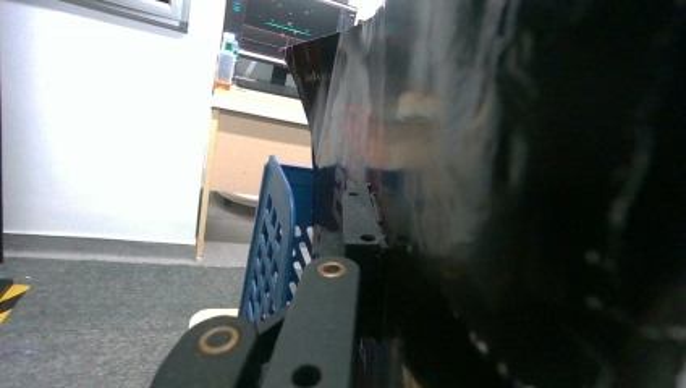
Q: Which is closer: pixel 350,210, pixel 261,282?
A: pixel 350,210
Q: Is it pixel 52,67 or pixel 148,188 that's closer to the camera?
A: pixel 52,67
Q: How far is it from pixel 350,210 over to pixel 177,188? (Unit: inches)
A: 59.6 in
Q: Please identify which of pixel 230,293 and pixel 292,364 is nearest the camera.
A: pixel 292,364
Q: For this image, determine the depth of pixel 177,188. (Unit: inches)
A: 56.9 in
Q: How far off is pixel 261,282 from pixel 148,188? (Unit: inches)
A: 55.5 in
